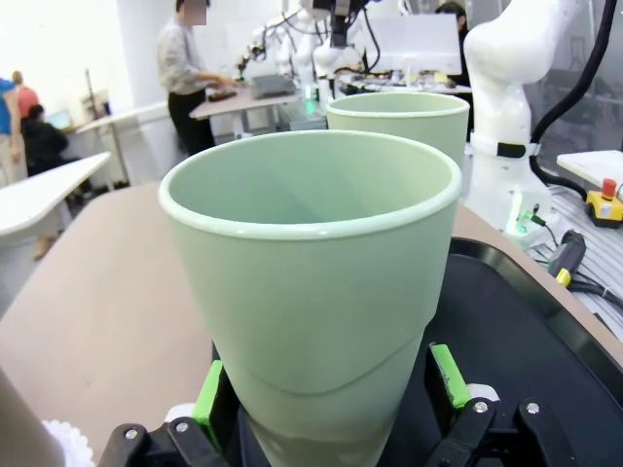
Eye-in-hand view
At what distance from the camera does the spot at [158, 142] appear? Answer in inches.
134.7 in
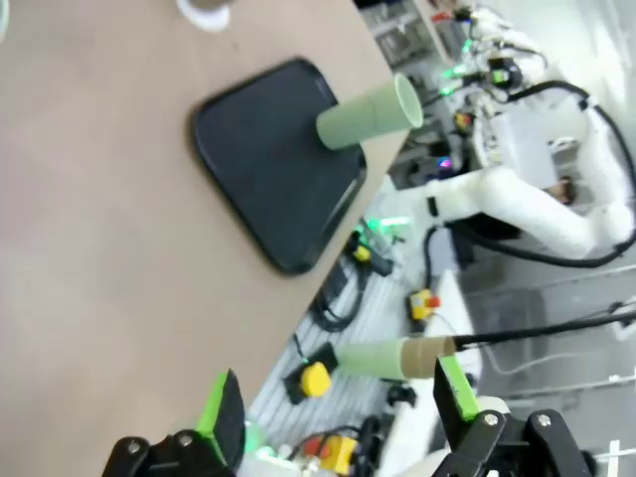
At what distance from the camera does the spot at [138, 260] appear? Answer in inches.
12.5 in
